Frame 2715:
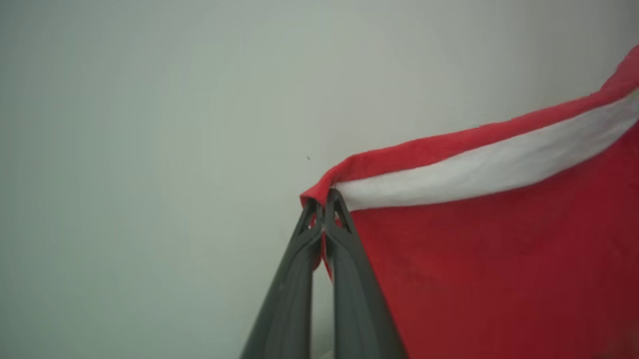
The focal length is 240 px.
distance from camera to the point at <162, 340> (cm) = 34.2
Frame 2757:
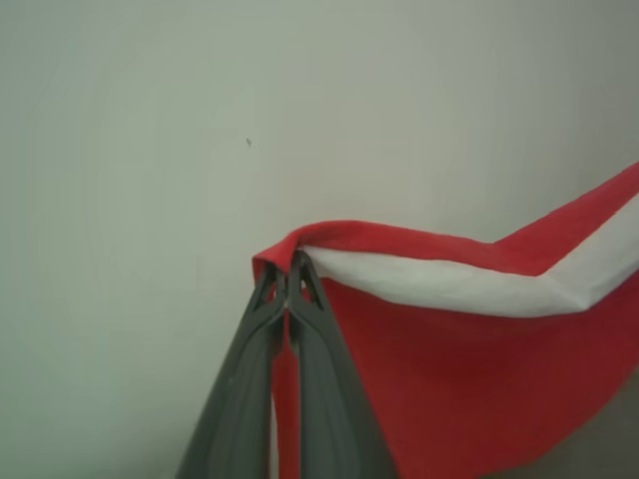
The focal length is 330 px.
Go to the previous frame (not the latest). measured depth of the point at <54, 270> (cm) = 28.1
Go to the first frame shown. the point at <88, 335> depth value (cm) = 30.2
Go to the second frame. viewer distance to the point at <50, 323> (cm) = 26.5
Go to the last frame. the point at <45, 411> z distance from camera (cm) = 26.7
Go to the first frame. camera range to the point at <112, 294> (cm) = 31.0
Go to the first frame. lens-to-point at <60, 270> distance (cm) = 28.5
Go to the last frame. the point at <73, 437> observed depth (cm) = 28.5
